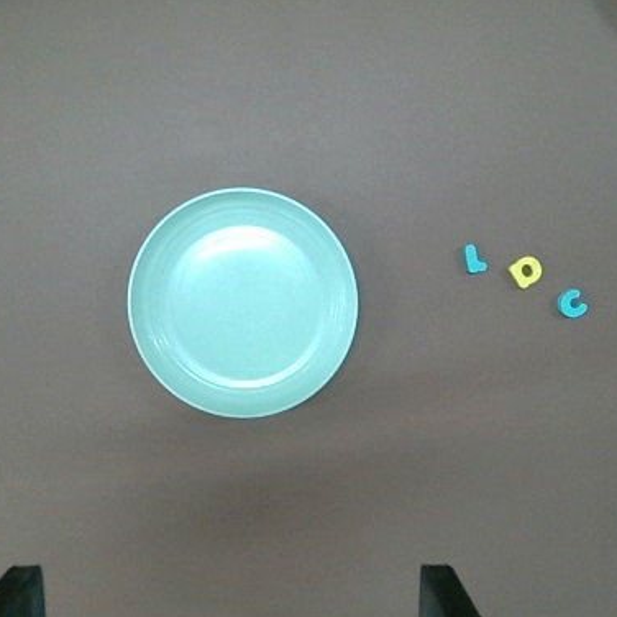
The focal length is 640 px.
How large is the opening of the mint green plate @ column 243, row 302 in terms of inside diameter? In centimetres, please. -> 18
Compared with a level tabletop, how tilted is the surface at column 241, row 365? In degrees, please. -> 2
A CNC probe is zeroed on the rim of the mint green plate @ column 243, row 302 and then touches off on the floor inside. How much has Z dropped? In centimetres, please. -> 2
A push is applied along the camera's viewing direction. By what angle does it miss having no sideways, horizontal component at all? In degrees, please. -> 6
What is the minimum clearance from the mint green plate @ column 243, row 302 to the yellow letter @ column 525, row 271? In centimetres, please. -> 14
